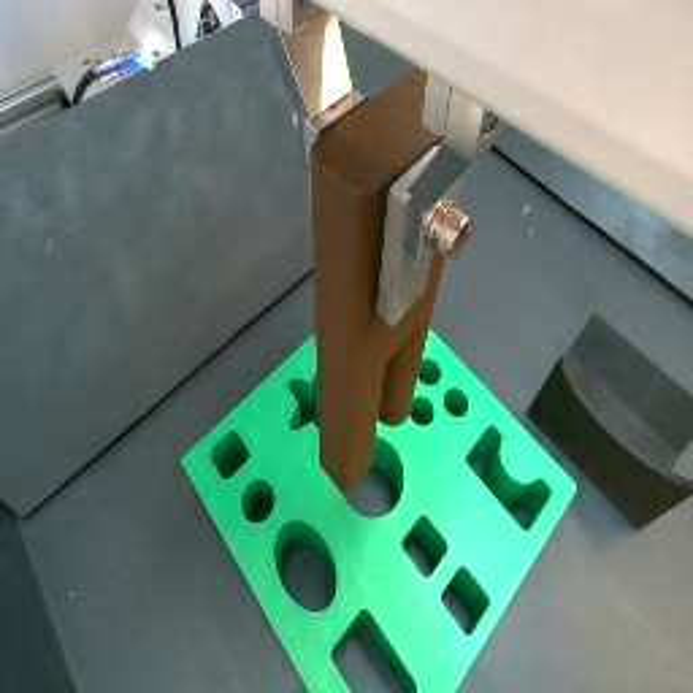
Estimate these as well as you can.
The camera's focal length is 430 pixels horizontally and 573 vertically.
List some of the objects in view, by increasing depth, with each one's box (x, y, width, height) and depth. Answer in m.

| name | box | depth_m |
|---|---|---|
| green shape sorter board | [184, 333, 390, 360] | 0.335 |
| dark gray curved block | [531, 317, 162, 211] | 0.419 |

